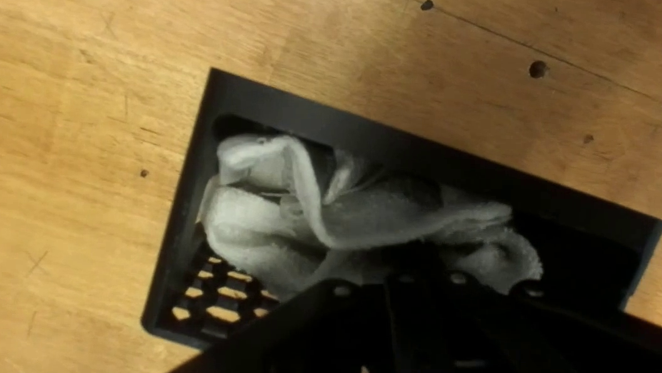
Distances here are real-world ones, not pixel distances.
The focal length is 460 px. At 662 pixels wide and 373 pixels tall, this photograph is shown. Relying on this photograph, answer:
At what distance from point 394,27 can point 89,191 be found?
7.52 inches

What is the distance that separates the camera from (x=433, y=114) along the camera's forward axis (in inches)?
9.98

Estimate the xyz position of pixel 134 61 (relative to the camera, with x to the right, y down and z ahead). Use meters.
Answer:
(-0.105, -0.067, 0.246)

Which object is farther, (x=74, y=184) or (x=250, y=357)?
(x=74, y=184)

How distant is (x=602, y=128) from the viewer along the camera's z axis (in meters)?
0.26

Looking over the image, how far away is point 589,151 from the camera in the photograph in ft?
0.85

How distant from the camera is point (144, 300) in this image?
0.27 m

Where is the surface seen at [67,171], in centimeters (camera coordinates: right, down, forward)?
(-14.7, -0.8, 25.5)

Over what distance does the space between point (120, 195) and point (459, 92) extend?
19.7 centimetres

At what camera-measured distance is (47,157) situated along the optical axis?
0.25 metres

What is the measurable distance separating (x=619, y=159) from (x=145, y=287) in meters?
0.28

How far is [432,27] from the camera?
0.807 ft

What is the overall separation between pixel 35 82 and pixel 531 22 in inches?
10.54

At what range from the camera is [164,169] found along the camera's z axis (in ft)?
0.84

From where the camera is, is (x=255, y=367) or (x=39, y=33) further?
(x=39, y=33)

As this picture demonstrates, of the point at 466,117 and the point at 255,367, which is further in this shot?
the point at 466,117

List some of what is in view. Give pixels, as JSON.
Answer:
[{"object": "cloth", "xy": [358, 219]}]

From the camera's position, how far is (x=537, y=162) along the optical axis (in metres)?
0.26
